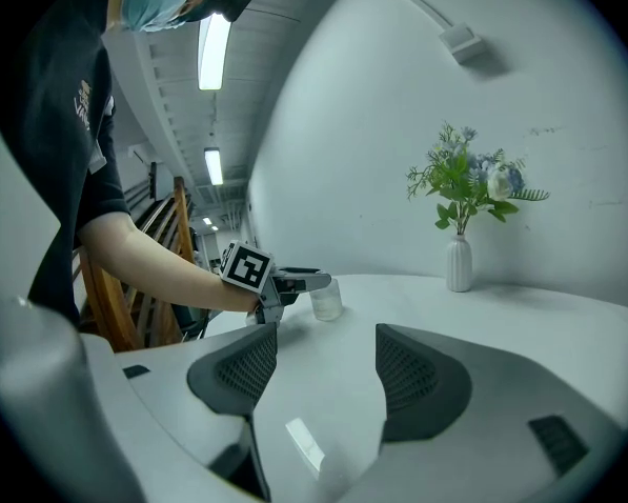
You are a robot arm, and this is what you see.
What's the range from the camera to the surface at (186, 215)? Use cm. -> 227.9 centimetres
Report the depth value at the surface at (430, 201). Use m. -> 0.366 metres
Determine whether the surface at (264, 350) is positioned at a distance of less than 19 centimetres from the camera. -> Yes
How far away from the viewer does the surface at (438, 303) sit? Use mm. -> 283 millimetres
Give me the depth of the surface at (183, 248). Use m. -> 2.222 metres
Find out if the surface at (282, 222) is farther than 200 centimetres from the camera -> No
